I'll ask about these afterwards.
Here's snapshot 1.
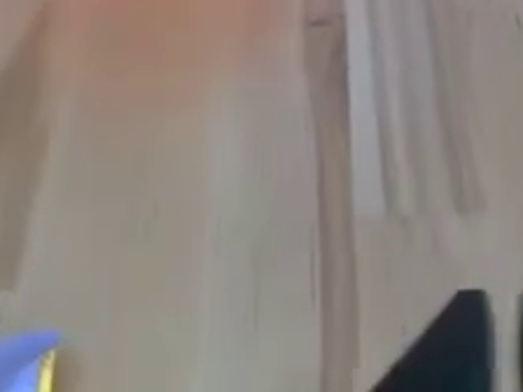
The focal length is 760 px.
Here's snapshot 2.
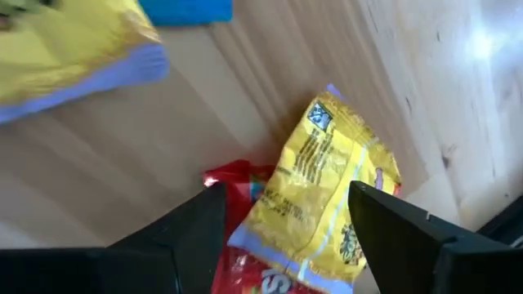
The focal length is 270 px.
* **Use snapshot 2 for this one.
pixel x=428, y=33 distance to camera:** 13 centimeters
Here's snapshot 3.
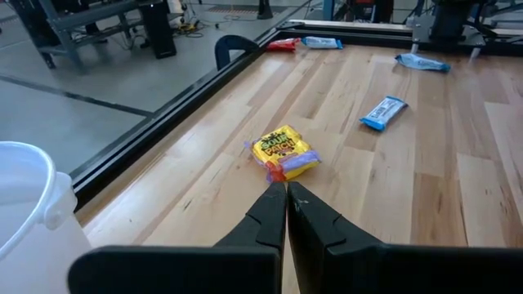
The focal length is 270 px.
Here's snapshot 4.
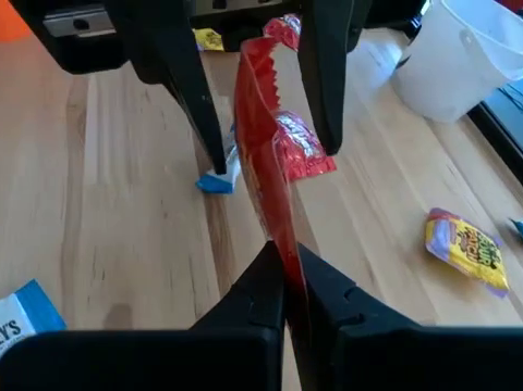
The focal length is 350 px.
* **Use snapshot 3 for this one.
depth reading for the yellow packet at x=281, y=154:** 30 centimeters
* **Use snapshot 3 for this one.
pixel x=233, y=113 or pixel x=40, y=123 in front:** Pixel x=233, y=113
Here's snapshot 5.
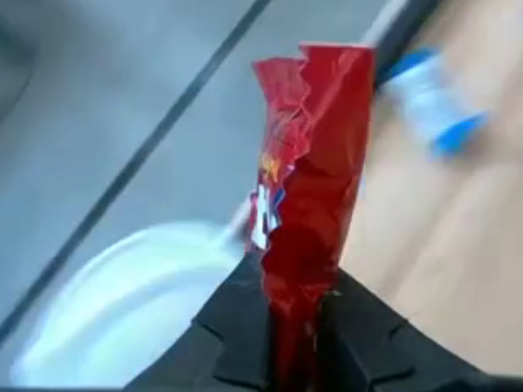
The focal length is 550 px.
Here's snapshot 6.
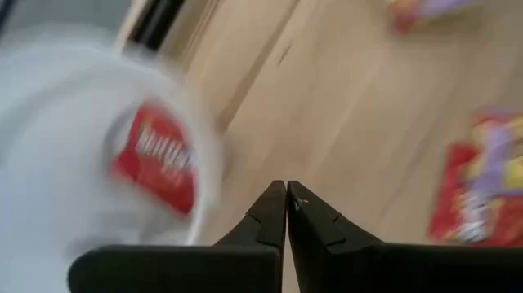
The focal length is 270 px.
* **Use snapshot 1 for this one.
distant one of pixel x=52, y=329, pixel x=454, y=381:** Pixel x=52, y=329
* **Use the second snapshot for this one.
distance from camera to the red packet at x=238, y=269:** 12 centimeters
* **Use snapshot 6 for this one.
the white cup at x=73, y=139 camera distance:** 24 centimeters
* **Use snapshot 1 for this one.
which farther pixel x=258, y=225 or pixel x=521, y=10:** Pixel x=521, y=10
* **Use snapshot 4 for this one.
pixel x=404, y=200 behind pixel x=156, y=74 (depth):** 20 centimeters
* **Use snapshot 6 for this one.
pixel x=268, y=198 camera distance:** 8 centimeters
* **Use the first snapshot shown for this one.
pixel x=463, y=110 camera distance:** 25 centimeters
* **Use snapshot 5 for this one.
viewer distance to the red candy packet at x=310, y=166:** 8 centimeters
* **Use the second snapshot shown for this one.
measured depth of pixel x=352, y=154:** 12 centimeters
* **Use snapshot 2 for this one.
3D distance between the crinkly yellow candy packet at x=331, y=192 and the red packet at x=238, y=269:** 5 centimeters
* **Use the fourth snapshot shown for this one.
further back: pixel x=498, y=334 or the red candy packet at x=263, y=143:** The red candy packet at x=263, y=143
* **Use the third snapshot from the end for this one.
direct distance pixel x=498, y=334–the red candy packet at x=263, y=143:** 7 centimeters
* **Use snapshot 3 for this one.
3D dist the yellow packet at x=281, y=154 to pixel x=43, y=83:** 352 centimeters
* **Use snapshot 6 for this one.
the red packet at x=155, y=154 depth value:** 24 centimeters
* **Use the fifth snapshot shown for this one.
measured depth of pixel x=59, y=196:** 207 centimeters
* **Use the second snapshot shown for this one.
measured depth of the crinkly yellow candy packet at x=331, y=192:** 12 centimeters
